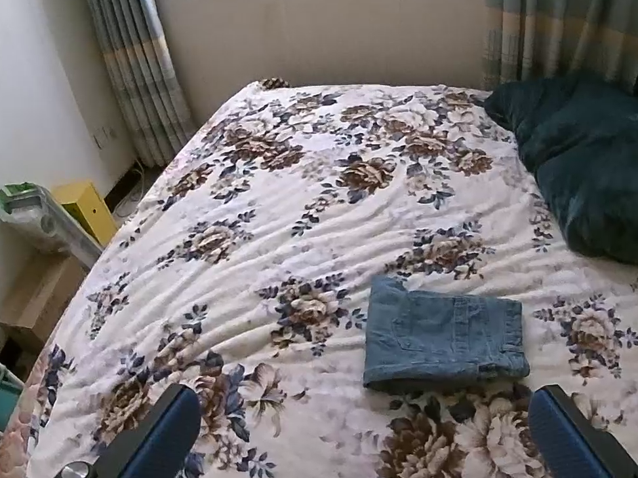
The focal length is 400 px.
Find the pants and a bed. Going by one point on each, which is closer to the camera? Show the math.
Pants: pixel (444, 336), depth ~ 72.8 cm
Bed: pixel (294, 231), depth ~ 98.1 cm
Compare the depths: 72.8 < 98.1
Closer to the camera: pants
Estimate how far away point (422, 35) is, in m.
1.533
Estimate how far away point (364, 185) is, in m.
1.090
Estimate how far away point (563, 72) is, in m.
1.443
